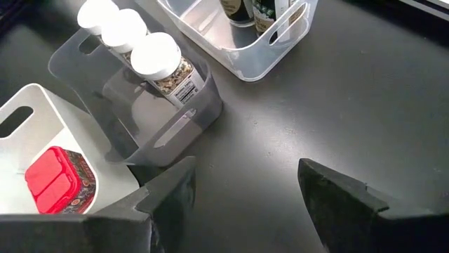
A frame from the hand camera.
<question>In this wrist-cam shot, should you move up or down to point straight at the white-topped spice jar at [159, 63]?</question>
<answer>up</answer>
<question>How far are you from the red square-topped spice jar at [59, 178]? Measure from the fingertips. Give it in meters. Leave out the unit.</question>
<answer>0.216</answer>
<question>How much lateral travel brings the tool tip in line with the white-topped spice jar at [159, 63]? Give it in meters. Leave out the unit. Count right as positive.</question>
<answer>-0.070</answer>
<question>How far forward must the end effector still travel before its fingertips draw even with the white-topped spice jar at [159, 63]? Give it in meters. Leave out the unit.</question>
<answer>0.115</answer>
